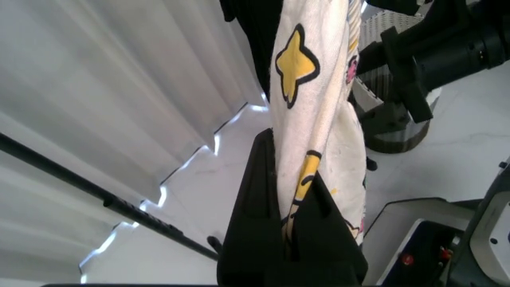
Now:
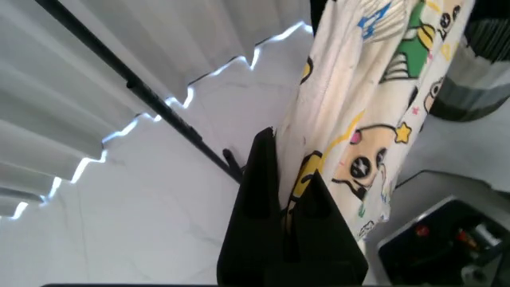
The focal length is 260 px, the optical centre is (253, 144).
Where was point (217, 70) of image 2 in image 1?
[185, 163]
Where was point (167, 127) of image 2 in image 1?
[146, 230]
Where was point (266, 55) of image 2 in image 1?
[226, 139]
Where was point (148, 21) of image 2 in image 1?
[112, 138]
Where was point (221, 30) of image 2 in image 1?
[181, 129]
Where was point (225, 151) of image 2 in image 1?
[209, 238]
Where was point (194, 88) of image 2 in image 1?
[166, 186]
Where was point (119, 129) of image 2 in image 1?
[96, 246]
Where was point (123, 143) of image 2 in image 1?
[103, 261]
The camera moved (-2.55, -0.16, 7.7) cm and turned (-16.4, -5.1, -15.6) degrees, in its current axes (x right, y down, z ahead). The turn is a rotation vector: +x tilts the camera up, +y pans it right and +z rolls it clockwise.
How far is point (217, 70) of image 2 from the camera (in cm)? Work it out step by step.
Match in image 1: (185, 163)
Lens distortion: small
Without the rotation = (185, 163) rotated by (16.4, 5.1, 15.6) degrees = (215, 73)
Shift in y = 73 − 70 = 3 px, too small to triangulate
Depth ≈ 145.0 cm
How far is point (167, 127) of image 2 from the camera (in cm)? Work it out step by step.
Match in image 1: (146, 230)
Lens distortion: small
Without the rotation = (146, 230) rotated by (16.4, 5.1, 15.6) degrees = (167, 126)
Shift in y = 126 − 127 = -1 px, too small to triangulate
Depth ≈ 138.1 cm
